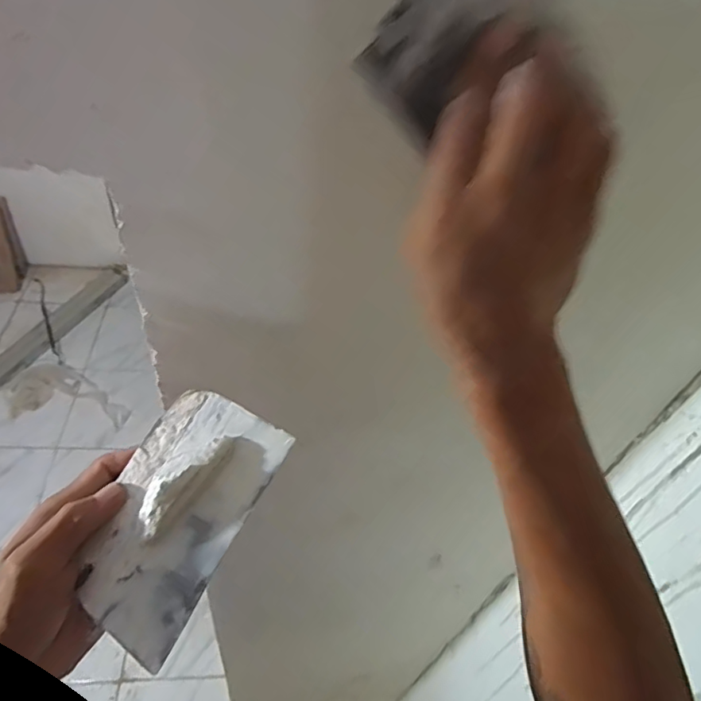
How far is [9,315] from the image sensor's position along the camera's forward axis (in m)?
2.327

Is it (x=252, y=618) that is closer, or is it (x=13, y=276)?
(x=252, y=618)

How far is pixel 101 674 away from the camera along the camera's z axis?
1.569 meters

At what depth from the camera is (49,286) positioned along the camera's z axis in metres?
2.476

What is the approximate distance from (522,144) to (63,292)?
258.8 centimetres

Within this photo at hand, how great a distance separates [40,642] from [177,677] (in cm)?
152.5

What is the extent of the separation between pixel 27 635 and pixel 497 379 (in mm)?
292

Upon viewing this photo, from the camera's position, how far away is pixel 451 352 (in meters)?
0.272

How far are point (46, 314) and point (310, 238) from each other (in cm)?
238.8

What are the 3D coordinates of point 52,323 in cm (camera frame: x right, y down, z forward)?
(-126.3, -11.6, 230.5)

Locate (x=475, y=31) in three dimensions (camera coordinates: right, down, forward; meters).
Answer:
(0.055, -0.141, 0.240)

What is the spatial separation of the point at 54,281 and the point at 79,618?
252.2cm

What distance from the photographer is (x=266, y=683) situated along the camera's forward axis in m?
1.542

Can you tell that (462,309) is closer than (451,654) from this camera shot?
Yes

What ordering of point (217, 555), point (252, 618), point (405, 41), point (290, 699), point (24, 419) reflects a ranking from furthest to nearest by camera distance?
1. point (24, 419)
2. point (290, 699)
3. point (252, 618)
4. point (217, 555)
5. point (405, 41)

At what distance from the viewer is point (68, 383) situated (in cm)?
223.3

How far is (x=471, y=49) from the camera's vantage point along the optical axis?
24.2cm

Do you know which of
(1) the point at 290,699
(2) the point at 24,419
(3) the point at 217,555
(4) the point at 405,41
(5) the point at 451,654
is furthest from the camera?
(2) the point at 24,419

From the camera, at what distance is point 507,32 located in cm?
24.3

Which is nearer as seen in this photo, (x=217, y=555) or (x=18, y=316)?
(x=217, y=555)

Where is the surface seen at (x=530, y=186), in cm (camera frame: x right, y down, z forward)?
(7.8, -7.1, 23.5)

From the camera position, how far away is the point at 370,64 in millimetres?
237

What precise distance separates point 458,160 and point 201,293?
0.190 metres
